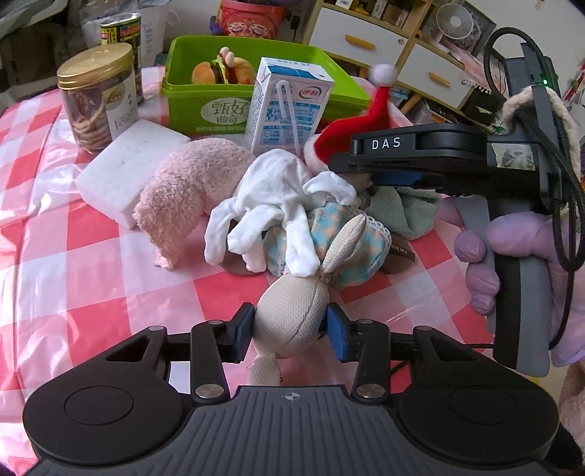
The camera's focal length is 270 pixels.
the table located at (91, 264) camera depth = 18 centimetres.
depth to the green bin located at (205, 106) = 25 centimetres.
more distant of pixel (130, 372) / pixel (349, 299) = Pixel (349, 299).
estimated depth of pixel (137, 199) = 19 centimetres.
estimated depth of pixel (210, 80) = 25 centimetres.
